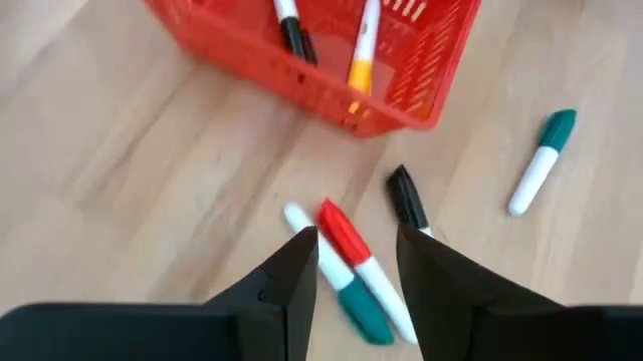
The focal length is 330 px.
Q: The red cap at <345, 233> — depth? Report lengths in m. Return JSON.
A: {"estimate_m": 0.173}
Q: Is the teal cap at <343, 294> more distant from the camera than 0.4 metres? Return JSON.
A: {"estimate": false}
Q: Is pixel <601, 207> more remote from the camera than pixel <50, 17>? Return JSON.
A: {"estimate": true}
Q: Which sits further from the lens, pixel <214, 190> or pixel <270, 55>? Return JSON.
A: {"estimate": "pixel <214, 190>"}
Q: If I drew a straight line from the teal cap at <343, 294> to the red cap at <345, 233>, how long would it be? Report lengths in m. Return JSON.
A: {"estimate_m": 0.031}
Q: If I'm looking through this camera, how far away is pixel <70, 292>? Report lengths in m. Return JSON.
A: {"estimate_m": 0.152}
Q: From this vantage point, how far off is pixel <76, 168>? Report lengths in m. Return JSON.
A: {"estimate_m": 0.163}
